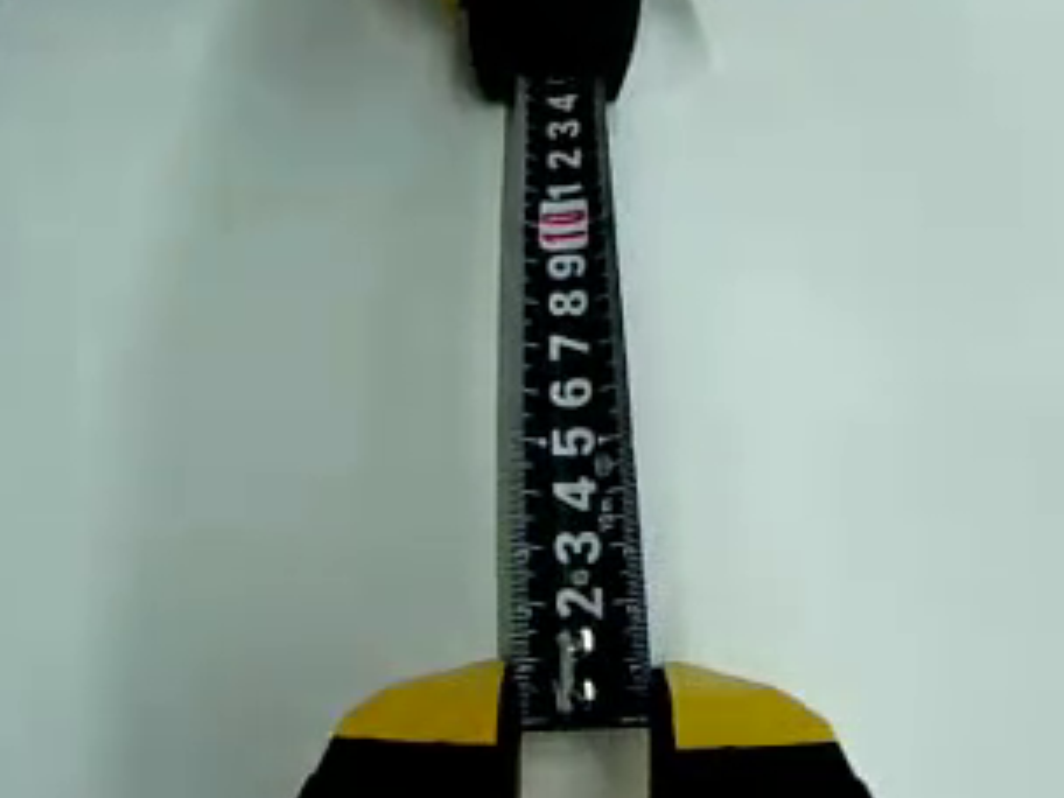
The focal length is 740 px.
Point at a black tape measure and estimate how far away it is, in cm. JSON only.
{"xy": [575, 621], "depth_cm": 11.9}
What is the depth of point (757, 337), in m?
0.161
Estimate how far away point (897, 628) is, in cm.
12.9
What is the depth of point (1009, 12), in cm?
22.8
